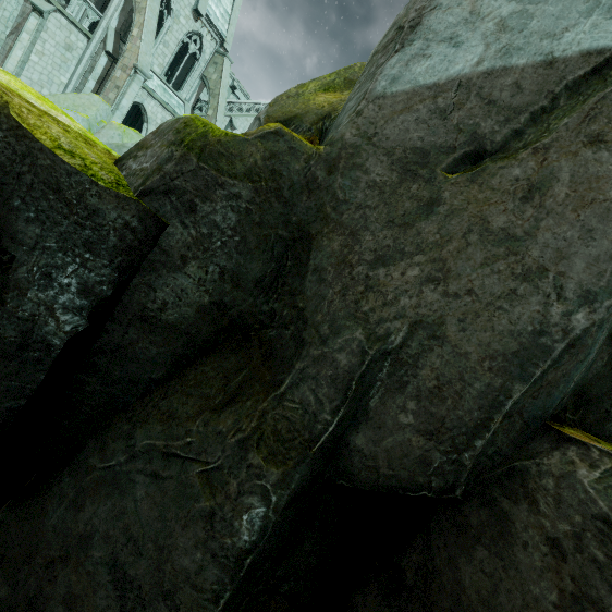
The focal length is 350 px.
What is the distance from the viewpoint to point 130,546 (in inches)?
90.8

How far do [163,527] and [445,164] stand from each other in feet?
10.1

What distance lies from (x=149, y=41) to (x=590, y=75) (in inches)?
999

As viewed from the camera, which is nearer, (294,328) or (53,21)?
(294,328)

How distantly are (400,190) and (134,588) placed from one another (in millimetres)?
3259

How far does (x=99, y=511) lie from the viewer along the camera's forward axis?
8.17 feet

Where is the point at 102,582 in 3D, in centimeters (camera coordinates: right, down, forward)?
(-145, 197, 237)

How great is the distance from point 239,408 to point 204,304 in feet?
2.84

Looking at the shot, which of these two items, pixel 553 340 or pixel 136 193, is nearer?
pixel 553 340

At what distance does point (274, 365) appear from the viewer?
250 cm

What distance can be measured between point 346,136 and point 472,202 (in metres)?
1.04

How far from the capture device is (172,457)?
240cm

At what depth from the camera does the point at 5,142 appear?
79.2 inches

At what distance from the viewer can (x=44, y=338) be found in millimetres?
2365

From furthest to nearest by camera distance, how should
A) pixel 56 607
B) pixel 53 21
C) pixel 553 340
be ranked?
1. pixel 53 21
2. pixel 56 607
3. pixel 553 340

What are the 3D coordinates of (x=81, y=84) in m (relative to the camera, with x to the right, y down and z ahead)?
(-14.03, -13.75, 21.97)

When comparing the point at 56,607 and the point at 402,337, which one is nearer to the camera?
the point at 402,337

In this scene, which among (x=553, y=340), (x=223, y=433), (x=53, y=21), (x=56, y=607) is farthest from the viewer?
(x=53, y=21)

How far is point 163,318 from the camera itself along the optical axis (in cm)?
267

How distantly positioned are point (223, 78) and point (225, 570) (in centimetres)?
3181

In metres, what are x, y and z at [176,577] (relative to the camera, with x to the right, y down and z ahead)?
(-0.84, 1.77, 2.18)

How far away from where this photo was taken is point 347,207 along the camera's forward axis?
2490 mm

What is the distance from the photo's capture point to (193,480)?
88.6 inches
